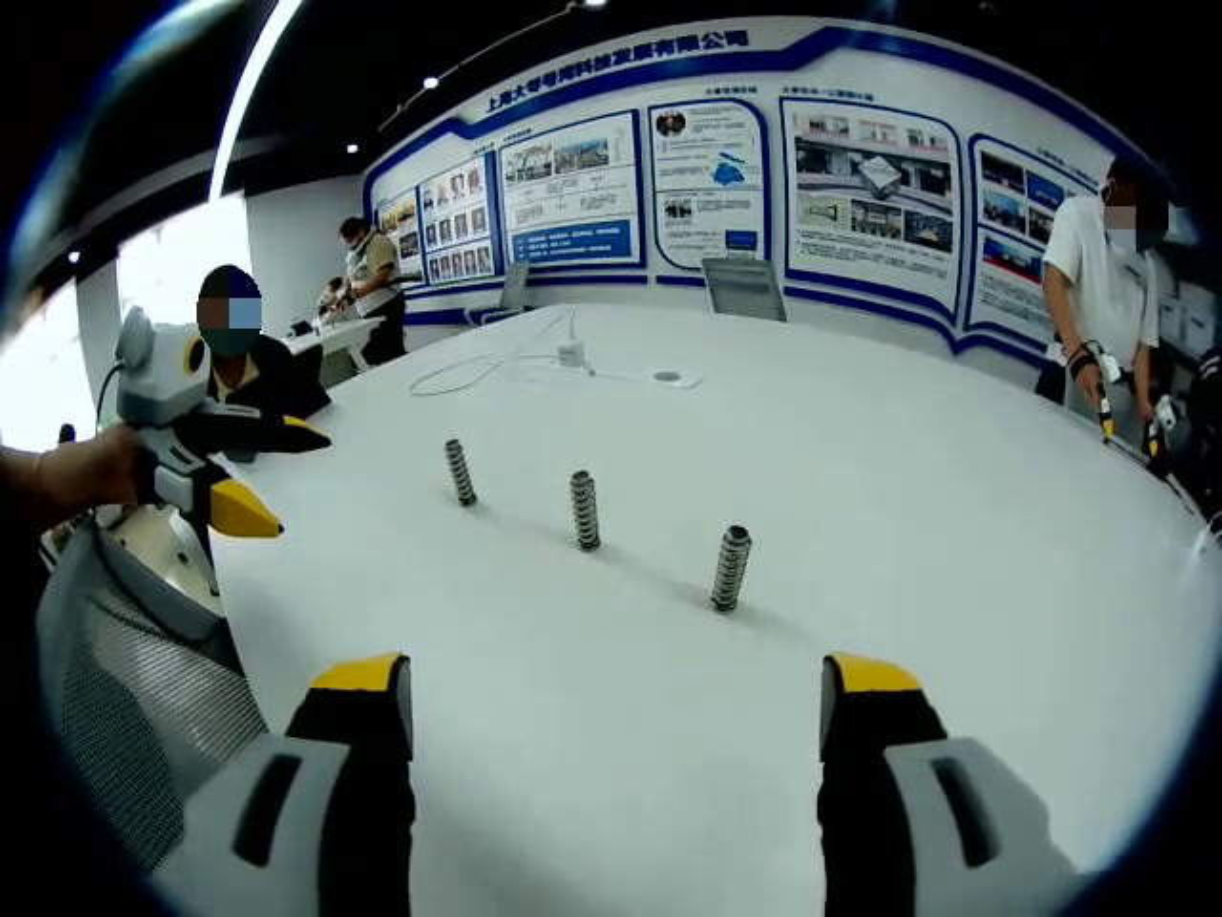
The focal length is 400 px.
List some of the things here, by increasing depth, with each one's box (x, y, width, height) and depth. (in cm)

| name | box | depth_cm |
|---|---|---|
| metal spring | [710, 525, 42, 88] | 19.5 |
| metal spring | [571, 470, 30, 80] | 24.9 |
| metal spring | [445, 439, 32, 67] | 30.2 |
| gray mesh chair | [701, 258, 86, 65] | 145.3 |
| gray mesh chair | [464, 260, 67, 65] | 260.2 |

